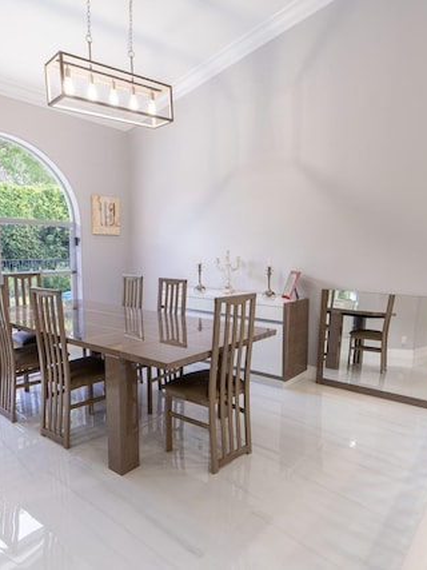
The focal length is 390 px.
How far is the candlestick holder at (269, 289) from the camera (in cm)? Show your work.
Edge pixels: (267, 265), (270, 298)
Real size: about 34.8 cm
Size in the image = sqrt((270 - 267)^2 + (298 - 265)^2) = 33 px
Depth = focal length * real size / size in the image = 390 * 34.8 / 33 = 411.3 cm
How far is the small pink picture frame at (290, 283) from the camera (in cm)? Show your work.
Edge pixels: (293, 269), (288, 300)
Real size: about 31.6 cm
Size in the image = sqrt((293 - 288)^2 + (300 - 269)^2) = 31 px
Depth = focal length * real size / size in the image = 390 * 31.6 / 31 = 397.5 cm
